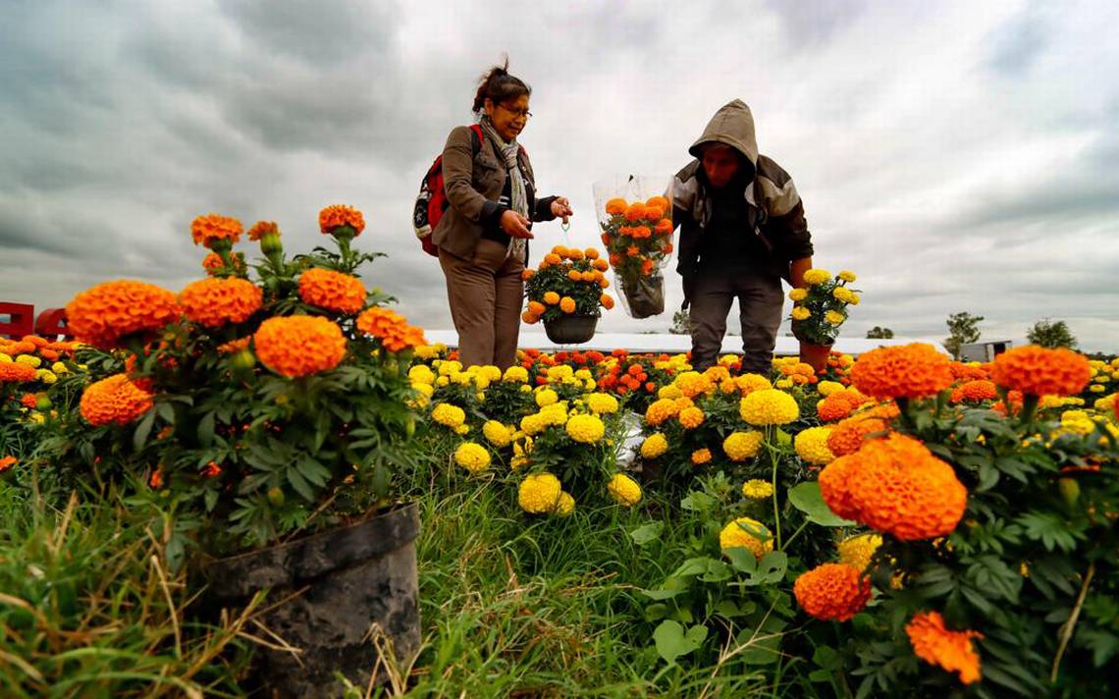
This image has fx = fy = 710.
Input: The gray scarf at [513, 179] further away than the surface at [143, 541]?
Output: Yes
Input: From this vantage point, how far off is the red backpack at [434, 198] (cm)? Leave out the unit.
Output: 267
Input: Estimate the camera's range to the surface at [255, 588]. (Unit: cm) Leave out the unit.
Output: 114
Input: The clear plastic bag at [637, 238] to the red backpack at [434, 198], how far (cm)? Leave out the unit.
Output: 79
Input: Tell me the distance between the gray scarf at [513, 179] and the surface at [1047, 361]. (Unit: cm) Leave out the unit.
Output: 193
